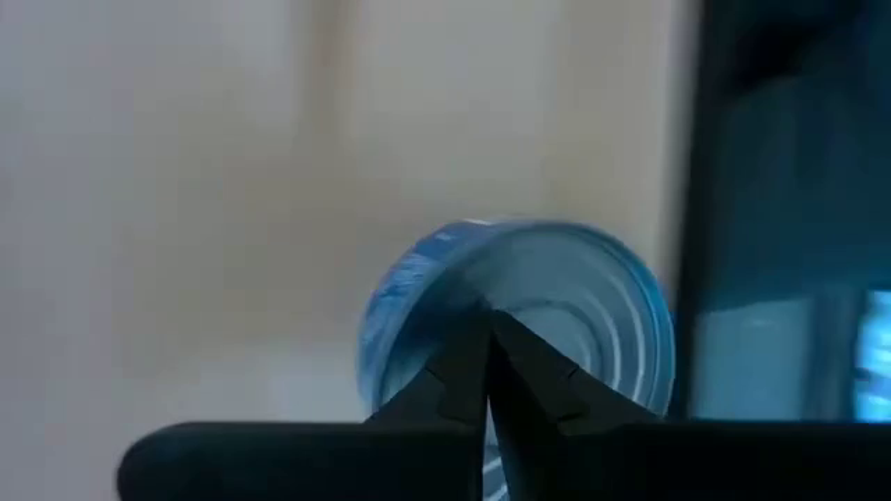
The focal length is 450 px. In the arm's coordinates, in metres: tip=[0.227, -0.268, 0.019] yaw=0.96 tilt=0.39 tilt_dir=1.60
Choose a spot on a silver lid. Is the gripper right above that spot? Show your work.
Silver lid: at (557, 313)
Going straight down, the gripper lands at: (452, 307)
Offset right in the image: about 0.016 m
Offset up in the image: about 0.005 m
Image right, in the arm's axes = (cos(yaw), sin(yaw)) = (cos(0.96), sin(0.96)) = (0.574, 0.819)
Image up, in the arm's axes = (-sin(yaw), cos(yaw)) = (-0.819, 0.574)
Move = offset right * image right + offset up * image up = 0.016 * (0.574, 0.819) + 0.005 * (-0.819, 0.574) = (0.005, 0.016) m
New position = tip + move = (0.227, -0.268) + (0.005, 0.016) = (0.232, -0.252) m
Length of the move = sqrt(0.005^2 + 0.016^2) = 0.017 m
Lined up (within 0.02 m)? 0.017 < 0.02, so yes
